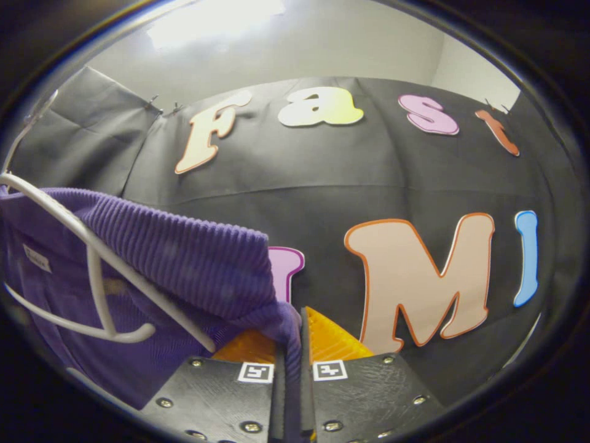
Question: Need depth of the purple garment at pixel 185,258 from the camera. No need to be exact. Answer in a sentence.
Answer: The depth is 89 mm.

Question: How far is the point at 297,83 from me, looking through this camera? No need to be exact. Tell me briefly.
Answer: Looks like 563 mm.

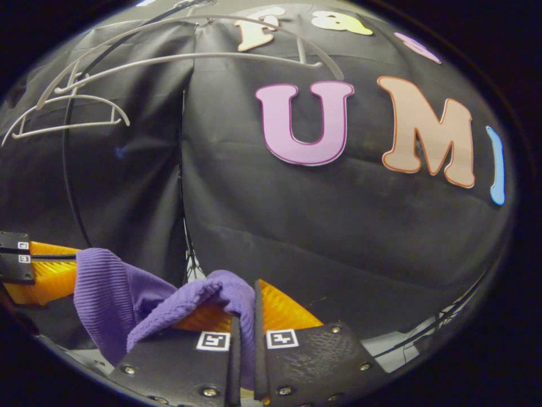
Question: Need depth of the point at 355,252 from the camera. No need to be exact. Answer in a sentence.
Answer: The depth is 502 mm.

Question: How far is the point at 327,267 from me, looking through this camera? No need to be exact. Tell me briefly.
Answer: Looks like 545 mm.

